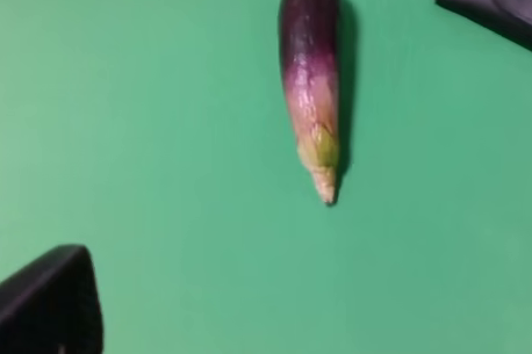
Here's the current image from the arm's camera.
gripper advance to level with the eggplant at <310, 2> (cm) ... 33.6
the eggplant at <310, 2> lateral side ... left
